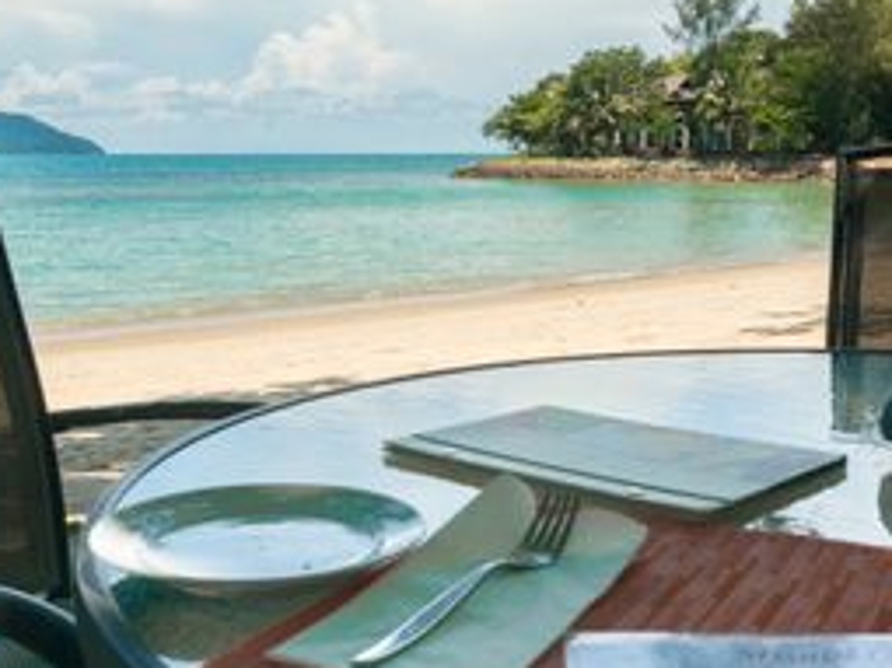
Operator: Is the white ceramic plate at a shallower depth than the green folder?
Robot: yes
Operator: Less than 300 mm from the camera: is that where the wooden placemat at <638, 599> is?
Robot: no
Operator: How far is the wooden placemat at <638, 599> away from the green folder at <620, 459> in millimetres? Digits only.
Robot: 238
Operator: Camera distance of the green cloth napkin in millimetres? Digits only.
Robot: 623
